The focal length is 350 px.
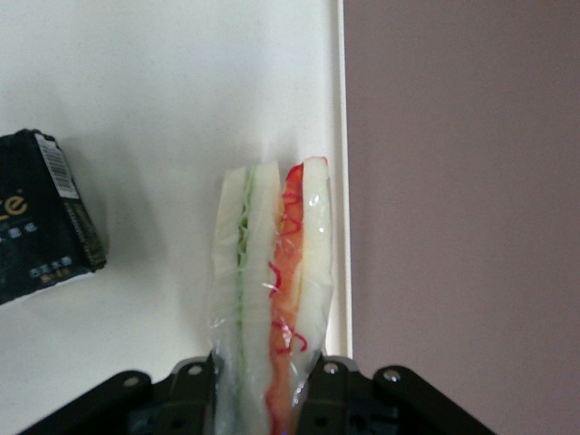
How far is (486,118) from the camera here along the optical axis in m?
0.232

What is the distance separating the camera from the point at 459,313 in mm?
232

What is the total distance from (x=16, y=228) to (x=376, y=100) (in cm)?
20.4

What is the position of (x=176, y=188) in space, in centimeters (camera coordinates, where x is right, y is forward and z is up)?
(-6.7, 19.7, 1.7)

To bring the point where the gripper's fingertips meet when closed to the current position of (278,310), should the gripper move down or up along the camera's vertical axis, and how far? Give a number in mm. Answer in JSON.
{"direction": "up", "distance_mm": 22}

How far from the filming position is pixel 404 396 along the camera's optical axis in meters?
0.093

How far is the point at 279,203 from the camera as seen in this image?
13.8 cm

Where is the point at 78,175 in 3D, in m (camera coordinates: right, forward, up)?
(-0.117, 0.188, 0.023)

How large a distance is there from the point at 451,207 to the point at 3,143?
24.8 centimetres

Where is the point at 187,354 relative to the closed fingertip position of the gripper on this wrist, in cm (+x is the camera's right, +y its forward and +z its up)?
(-5.2, 4.5, -2.6)

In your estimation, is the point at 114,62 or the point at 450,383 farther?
the point at 450,383

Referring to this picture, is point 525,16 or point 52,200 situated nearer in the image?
point 52,200

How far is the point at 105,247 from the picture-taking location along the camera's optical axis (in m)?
0.191

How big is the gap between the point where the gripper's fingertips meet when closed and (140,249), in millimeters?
93

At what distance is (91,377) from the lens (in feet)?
0.627

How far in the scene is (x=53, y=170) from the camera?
165 millimetres

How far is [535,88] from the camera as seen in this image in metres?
0.239

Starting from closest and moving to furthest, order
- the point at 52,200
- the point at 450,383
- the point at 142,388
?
the point at 142,388 < the point at 52,200 < the point at 450,383

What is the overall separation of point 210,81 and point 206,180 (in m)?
0.057

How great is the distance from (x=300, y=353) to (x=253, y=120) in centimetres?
13.7

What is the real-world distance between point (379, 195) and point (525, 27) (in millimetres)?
157

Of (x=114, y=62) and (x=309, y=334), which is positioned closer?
(x=309, y=334)

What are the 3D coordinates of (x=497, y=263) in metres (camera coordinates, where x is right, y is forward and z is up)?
(0.138, 0.236, -0.031)

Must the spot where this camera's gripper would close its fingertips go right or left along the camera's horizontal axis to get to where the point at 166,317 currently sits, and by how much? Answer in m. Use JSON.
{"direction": "left", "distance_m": 0.063}

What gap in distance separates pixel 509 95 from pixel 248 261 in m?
0.220

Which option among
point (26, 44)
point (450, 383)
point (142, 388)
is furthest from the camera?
point (450, 383)

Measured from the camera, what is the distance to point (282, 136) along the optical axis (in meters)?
0.207
